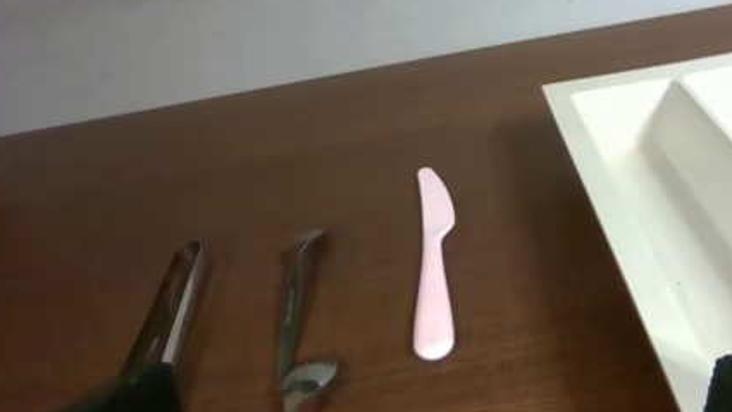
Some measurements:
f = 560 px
Operator: Knock the white plastic utensil located at (433, 342) into the thin metal utensil located at (291, 312): which way does the thin metal utensil located at (291, 312) go on camera, left or right?
Robot: left
Operator: Is the statement 'the thin metal utensil located at (291, 312) is to the left of the gripper, as the camera sees it' true or false?
Robot: true
Operator: To touch the white plastic utensil located at (433, 342) and then the spoon located at (310, 376), should the gripper travel to the left or right?
Robot: left
Operator: Tearing strips off a print of this image starting at its bottom, which of the thin metal utensil located at (291, 312) or the spoon located at (310, 376) is torn away first?
Robot: the spoon
